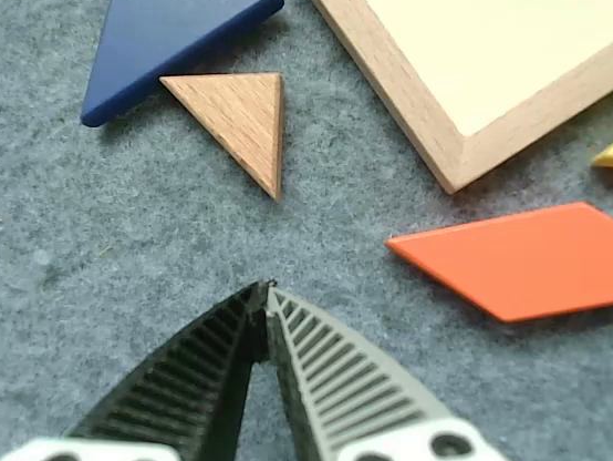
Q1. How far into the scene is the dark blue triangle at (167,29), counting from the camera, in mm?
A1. Approx. 135 mm.

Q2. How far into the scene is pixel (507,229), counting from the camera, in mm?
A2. Approx. 122 mm.

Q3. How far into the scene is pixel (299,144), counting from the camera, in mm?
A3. Approx. 139 mm.

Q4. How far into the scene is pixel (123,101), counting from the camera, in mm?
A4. Approx. 138 mm.

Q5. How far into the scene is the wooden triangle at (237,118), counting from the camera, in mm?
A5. Approx. 132 mm.

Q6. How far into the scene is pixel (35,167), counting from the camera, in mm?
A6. Approx. 148 mm.

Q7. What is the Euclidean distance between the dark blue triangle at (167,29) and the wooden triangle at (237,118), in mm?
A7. Approx. 32 mm.

